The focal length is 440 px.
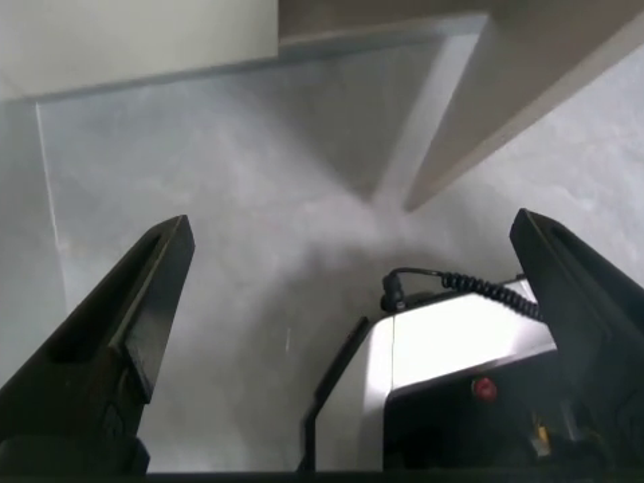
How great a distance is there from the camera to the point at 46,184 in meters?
0.728

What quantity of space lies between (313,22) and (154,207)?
0.403m

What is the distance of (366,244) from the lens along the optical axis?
0.792m

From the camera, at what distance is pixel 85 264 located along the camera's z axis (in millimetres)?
720

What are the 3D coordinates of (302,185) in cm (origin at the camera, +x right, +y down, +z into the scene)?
(-3.6, -10.1, 79.3)

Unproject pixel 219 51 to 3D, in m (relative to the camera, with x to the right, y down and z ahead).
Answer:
(-0.160, -0.295, 0.676)

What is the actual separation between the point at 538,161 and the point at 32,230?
91.3 centimetres

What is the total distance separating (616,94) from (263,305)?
87.2cm

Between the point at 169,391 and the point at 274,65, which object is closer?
the point at 169,391

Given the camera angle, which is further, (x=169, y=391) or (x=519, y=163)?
(x=519, y=163)

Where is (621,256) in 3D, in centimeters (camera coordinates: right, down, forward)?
(59.4, 3.0, 85.7)

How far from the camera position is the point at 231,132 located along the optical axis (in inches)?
31.07

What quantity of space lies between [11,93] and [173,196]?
0.889ft

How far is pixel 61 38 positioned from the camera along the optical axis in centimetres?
55.8

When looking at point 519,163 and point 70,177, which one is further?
point 519,163

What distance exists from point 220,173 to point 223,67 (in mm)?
197

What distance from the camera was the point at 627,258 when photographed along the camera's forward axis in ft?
2.819

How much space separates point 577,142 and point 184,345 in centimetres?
86.3

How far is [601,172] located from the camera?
889 millimetres

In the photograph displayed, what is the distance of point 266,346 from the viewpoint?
0.744 metres

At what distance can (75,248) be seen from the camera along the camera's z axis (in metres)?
0.720
